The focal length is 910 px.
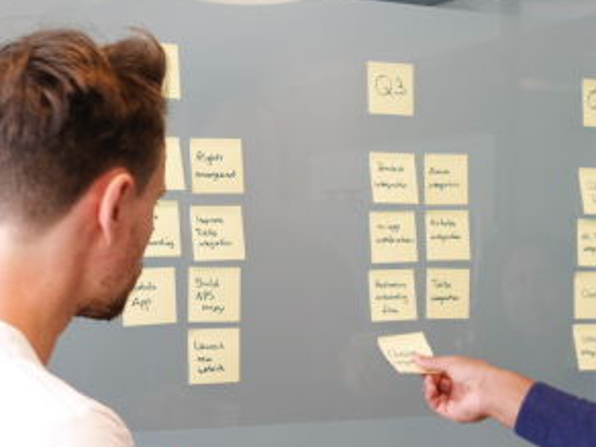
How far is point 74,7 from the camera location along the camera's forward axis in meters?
1.77

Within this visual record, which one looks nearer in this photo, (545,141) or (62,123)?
(62,123)

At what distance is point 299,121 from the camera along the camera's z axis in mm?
1935

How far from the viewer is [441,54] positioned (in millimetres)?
2072

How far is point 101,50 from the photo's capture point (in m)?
1.02

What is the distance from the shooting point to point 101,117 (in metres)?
0.99

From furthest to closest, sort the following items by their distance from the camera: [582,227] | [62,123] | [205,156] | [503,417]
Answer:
[582,227], [205,156], [503,417], [62,123]

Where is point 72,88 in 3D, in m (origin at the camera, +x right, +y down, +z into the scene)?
(-0.23, -0.14, 0.97)

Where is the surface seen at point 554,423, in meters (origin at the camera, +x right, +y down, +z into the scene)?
(0.42, 0.33, 1.48)

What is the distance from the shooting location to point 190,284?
183 cm

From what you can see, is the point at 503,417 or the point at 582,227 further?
the point at 582,227

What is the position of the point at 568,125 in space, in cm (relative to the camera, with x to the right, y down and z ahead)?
(66, -24, 219)

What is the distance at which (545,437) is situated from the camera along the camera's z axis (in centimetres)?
149

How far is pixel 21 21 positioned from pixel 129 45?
747mm

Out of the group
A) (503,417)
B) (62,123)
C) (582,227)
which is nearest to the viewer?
(62,123)

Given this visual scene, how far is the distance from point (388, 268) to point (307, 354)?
10.3 inches

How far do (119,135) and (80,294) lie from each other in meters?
0.18

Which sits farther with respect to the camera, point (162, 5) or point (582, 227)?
point (582, 227)

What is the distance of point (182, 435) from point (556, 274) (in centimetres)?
97

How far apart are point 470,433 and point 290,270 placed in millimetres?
601

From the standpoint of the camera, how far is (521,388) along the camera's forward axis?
1.55 m

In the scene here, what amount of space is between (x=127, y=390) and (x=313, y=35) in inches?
32.6

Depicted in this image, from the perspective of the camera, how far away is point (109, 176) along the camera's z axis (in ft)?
3.36
